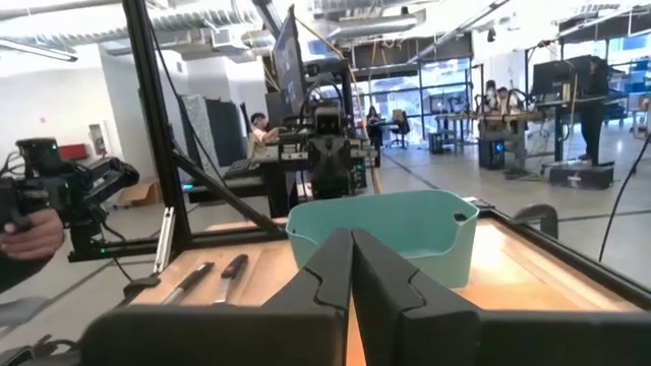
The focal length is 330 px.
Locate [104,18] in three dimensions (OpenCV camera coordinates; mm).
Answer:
(-2597, -1974, 3868)

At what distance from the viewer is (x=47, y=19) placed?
149.07 inches

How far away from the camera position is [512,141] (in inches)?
173.83

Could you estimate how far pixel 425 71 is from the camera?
544.9cm

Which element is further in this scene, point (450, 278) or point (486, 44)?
point (486, 44)

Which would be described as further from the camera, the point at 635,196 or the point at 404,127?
the point at 404,127

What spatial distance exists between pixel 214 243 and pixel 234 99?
16.630 ft

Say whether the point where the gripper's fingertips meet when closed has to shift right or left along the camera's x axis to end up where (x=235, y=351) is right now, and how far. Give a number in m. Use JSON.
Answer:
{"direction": "left", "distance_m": 0.020}

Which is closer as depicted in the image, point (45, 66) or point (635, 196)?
point (635, 196)

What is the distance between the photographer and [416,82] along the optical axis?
5.51 m

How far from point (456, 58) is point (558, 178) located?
8.825 ft

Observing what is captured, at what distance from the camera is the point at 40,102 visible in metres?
4.15

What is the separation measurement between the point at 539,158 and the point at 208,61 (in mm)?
5109

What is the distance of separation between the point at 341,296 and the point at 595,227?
319.7 cm

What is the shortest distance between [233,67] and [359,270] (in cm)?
582.4

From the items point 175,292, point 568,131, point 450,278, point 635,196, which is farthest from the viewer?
point 568,131

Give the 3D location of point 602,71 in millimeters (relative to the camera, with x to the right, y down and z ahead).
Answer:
(3076, -1241, 3570)

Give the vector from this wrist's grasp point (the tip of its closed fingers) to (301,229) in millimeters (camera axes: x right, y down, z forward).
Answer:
(-48, 61, 477)

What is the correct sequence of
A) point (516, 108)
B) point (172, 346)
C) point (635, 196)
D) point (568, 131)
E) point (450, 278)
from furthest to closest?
1. point (516, 108)
2. point (568, 131)
3. point (635, 196)
4. point (450, 278)
5. point (172, 346)

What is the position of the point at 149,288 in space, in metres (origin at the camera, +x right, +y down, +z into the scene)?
(-0.316, 0.189, 0.594)

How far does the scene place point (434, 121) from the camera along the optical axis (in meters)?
5.57

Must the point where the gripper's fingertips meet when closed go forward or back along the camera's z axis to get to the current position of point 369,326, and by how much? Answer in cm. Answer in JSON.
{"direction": "back", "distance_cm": 3.2}

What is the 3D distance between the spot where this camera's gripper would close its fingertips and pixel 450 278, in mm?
399

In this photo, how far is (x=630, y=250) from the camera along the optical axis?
209.4cm

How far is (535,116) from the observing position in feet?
13.32

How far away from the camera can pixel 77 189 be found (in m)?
0.75

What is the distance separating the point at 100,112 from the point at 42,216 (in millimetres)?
4714
